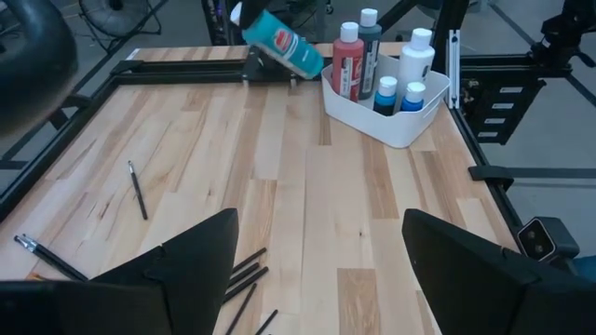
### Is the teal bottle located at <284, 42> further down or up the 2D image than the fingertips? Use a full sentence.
The teal bottle located at <284, 42> is further up in the 2D image.

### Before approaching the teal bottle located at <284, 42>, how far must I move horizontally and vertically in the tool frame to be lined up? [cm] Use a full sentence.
To line the gripper up with the teal bottle located at <284, 42> in its own frame, it should move 3.5 cm left and 8.2 cm up.

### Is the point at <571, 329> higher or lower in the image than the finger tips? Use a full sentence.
The point at <571, 329> is lower in the image.

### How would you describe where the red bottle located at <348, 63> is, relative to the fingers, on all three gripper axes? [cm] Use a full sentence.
The end effector reaches the red bottle located at <348, 63> with its fingertips after moving 6.9 cm right, 5.2 cm up and 43.0 cm forward.

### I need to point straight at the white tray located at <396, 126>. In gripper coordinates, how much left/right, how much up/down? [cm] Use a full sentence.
To line the gripper up with the white tray located at <396, 126> in its own frame, it should move 14.2 cm right and 4.2 cm down.

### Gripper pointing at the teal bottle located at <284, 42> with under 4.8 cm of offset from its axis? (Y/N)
N

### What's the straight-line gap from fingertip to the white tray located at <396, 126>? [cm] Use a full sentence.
Measured at the fingertips, my distance to the white tray located at <396, 126> is 40.8 cm.

